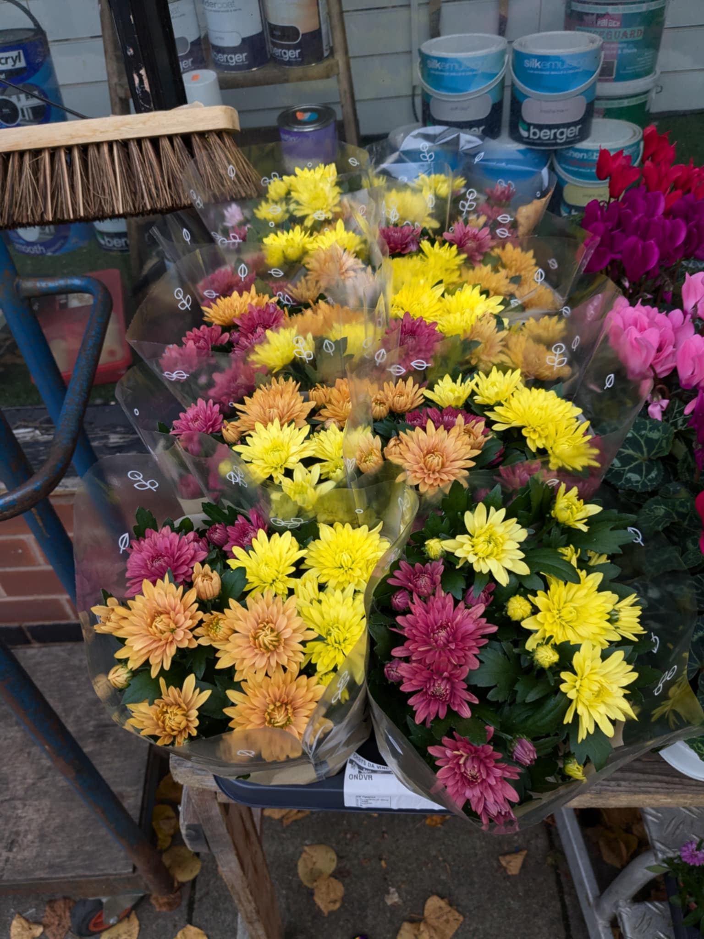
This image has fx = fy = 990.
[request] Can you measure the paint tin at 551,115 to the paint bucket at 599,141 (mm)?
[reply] Straight line: 148 mm.
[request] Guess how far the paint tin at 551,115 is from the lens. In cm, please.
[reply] 218.6 cm, roughly.
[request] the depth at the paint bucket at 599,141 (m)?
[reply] 2.260 m, roughly.
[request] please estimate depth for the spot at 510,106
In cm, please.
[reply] About 222.5 cm.
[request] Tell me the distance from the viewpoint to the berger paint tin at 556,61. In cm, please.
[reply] 211.1 cm from the camera.
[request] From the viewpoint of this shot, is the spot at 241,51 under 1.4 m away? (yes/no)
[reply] no
